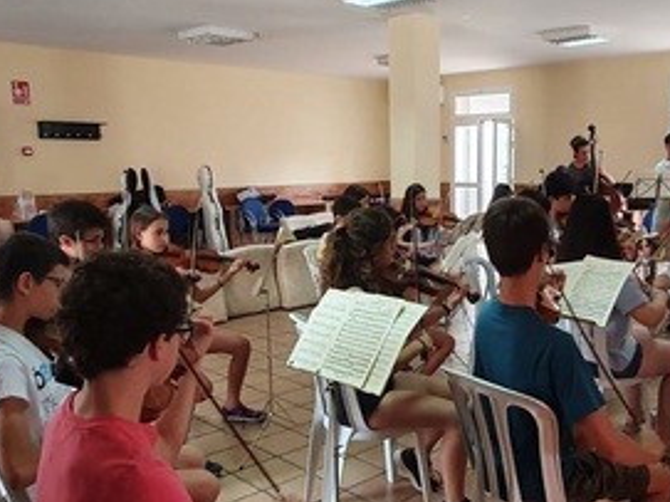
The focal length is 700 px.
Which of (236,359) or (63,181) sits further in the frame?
(63,181)

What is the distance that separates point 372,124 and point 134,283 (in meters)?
10.4

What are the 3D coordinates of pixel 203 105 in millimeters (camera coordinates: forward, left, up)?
(9371, 1588, 1830)

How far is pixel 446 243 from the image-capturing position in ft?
20.3

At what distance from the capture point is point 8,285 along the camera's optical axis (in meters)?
1.97

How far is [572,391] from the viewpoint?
1620 millimetres

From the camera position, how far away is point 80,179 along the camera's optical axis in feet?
28.2

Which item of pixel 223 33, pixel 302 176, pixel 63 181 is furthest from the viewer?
pixel 302 176

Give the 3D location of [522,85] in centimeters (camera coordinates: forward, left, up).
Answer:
(944, -261, 224)

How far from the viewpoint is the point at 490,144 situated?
1006 centimetres

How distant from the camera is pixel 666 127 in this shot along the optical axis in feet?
25.9

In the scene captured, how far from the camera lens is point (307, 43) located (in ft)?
24.7

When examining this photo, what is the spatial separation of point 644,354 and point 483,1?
3.54m

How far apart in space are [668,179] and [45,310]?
14.0ft

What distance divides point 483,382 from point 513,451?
199mm

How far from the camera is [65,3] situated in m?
5.86

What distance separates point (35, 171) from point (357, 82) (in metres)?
4.85

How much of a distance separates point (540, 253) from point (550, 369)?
0.99 feet

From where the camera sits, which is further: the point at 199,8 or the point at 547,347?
the point at 199,8

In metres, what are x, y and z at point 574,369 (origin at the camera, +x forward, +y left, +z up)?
(1.63, -0.59, -0.29)

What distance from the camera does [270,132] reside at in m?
10.1

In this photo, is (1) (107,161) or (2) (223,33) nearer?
(2) (223,33)

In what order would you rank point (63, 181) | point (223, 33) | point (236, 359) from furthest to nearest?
point (63, 181)
point (223, 33)
point (236, 359)
